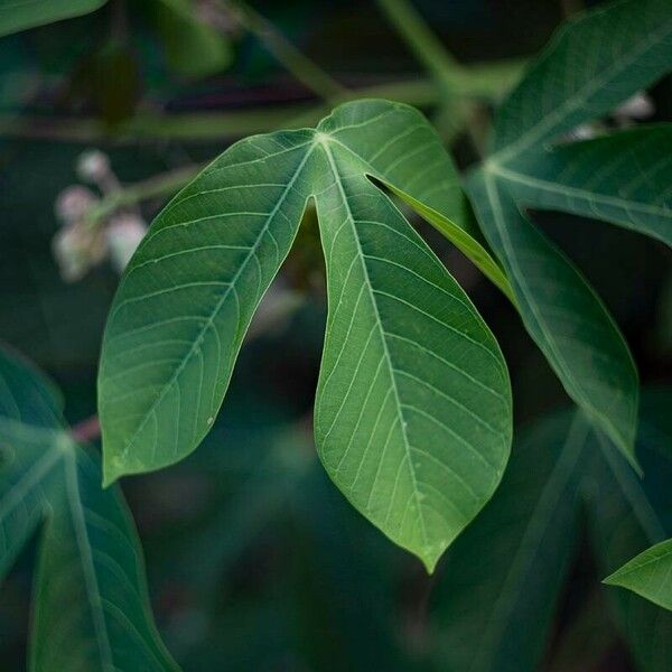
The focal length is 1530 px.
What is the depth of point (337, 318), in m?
0.338
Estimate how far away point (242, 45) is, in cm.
52.5
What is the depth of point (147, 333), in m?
0.347
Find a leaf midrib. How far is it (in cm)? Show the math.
Pixel: (381, 335)
Edge pixels: (327, 137), (428, 547)
Size in the image = sqrt((428 - 327)^2 + (547 - 137)^2) = 422 px
Real size: about 9.7 cm
Distance = focal length * real size / size in the image = 1530 * 9.7 / 422 = 35.2 cm
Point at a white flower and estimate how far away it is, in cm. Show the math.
Pixel: (124, 238)
Edge pixels: (117, 269), (130, 213)
Size in the image = sqrt((130 - 117)^2 + (269 - 213)^2) = 57 px
Real size: about 1.7 cm
Distance = focal length * real size / size in the image = 1530 * 1.7 / 57 = 45.6 cm
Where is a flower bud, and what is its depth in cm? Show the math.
Pixel: (74, 204)
Edge pixels: (57, 216), (91, 190)
Size in the image = sqrt((91 - 57)^2 + (216 - 190)^2) = 43 px
Real size: about 1.3 cm
Distance = focal length * real size / size in the image = 1530 * 1.3 / 43 = 46.3 cm
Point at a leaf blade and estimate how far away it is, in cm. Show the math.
Pixel: (402, 375)
Edge pixels: (335, 147), (432, 567)
Size in the image = sqrt((432 - 335)^2 + (567 - 147)^2) = 431 px
Real size: about 9.6 cm
Distance = focal length * real size / size in the image = 1530 * 9.6 / 431 = 34.1 cm
